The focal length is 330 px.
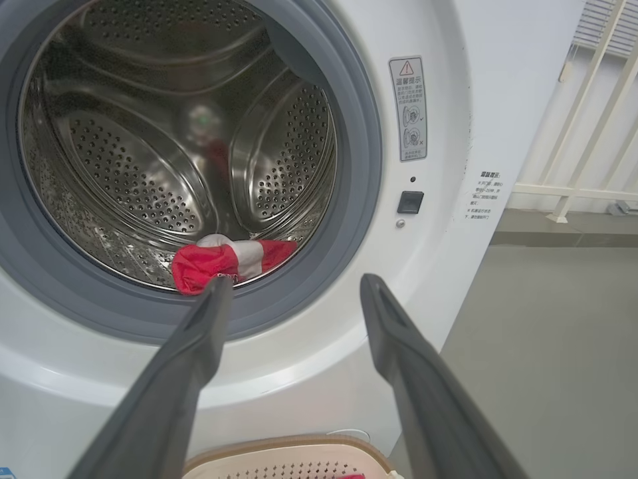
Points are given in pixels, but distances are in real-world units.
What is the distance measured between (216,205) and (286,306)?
1.253 ft

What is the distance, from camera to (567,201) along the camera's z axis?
1.676 metres

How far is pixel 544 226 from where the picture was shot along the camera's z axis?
1622 mm

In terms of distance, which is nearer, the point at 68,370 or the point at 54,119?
the point at 68,370

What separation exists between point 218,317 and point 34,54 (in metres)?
0.299

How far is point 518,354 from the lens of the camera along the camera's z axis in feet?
2.872

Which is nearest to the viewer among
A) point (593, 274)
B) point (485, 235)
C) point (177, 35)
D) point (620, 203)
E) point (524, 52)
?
point (524, 52)

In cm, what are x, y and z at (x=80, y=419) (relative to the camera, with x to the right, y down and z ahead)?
(-26.1, 19.7, 31.9)

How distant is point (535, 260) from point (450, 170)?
1.394m

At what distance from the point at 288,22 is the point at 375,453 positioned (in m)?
0.493

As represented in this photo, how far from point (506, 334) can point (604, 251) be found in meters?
1.129

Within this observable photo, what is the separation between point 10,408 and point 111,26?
546mm

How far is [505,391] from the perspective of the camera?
752 millimetres

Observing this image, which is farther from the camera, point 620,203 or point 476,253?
point 620,203

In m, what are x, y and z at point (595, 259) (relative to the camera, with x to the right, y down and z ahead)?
(1.261, 0.094, 1.524)

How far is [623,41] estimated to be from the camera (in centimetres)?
139.2

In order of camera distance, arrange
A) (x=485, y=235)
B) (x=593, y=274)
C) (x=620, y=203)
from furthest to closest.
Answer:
1. (x=620, y=203)
2. (x=593, y=274)
3. (x=485, y=235)

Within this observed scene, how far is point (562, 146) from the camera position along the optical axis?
5.025 ft

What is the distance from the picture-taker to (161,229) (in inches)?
25.68

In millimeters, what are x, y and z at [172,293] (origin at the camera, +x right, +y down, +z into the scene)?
(-175, 66, 372)

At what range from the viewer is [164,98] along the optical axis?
0.548m

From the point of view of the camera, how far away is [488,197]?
325mm

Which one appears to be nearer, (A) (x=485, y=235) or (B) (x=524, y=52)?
(B) (x=524, y=52)
